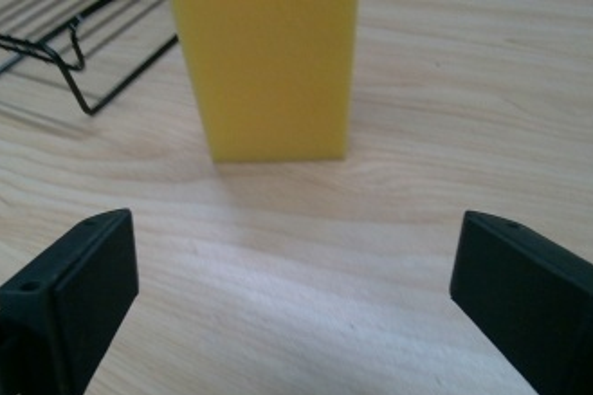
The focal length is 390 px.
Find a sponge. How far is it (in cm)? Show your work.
Position in the image: (267, 76)
Opposite edges: (191, 81), (350, 81)
Span in pixels = 350 - 191 = 159 px
Actual span ≈ 6.7 cm
Distance = focal length * actual span / span in pixels = 390 * 6.7 / 159 = 16.4 cm
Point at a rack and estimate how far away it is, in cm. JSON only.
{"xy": [45, 47], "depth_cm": 20.9}
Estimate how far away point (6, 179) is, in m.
0.218
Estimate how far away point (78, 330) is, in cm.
7.1
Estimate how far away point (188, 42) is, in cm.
15.3
